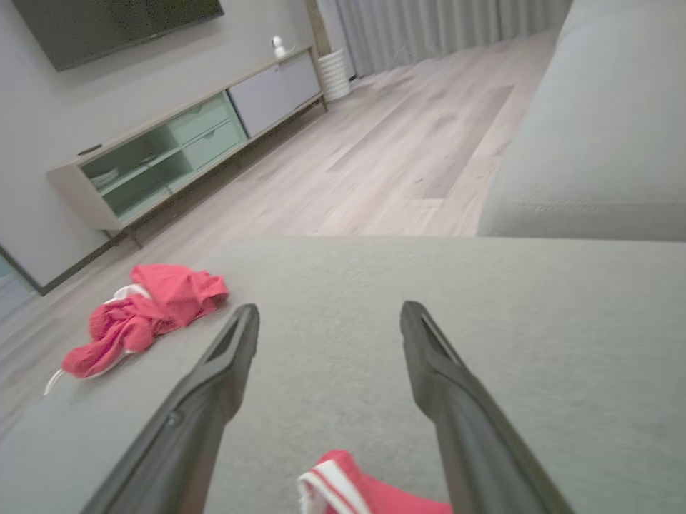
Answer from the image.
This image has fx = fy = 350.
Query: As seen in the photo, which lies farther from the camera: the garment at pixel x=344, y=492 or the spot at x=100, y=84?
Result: spot at x=100, y=84
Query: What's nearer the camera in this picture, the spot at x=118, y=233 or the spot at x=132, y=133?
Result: spot at x=132, y=133
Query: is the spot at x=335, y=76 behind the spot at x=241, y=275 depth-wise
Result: yes
